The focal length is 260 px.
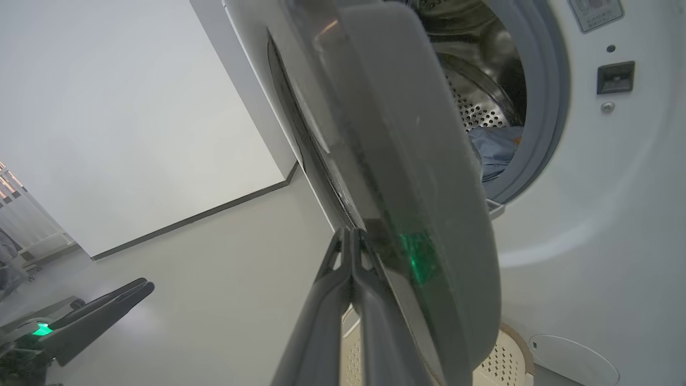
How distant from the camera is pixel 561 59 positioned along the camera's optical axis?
198 mm

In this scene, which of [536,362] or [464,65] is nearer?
[536,362]

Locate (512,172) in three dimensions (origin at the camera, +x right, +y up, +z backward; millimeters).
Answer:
(181, 22, -277)

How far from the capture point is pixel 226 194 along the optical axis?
4.887 feet

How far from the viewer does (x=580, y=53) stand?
189 millimetres

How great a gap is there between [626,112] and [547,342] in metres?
0.321

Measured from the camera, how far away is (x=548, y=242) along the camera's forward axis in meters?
0.280

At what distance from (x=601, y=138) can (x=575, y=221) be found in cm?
8.6

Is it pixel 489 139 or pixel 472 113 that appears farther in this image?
pixel 472 113

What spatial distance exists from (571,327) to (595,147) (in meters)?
0.239

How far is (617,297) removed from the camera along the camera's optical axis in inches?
9.93

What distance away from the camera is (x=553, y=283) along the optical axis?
0.295 m

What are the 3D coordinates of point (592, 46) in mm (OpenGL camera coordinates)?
(182, 107, -181)

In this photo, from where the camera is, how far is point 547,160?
248 mm

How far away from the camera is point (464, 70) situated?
548 millimetres

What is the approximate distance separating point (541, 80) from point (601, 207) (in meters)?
0.126

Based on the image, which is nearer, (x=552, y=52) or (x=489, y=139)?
(x=552, y=52)

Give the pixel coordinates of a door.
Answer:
(429, 171)
